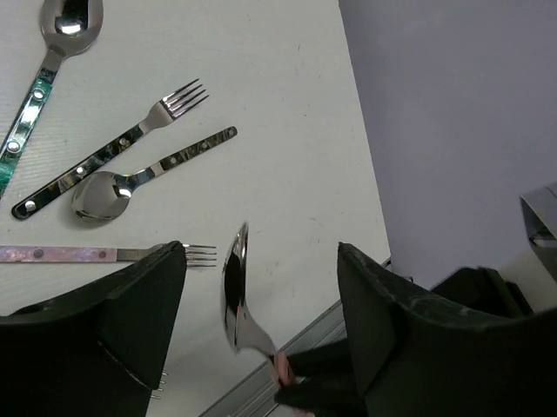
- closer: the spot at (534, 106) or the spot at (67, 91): the spot at (67, 91)
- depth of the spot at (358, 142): 64.4cm
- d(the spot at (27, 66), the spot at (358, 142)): 51.9cm
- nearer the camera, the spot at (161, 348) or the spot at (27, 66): the spot at (161, 348)
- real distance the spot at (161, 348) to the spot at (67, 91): 26.3cm
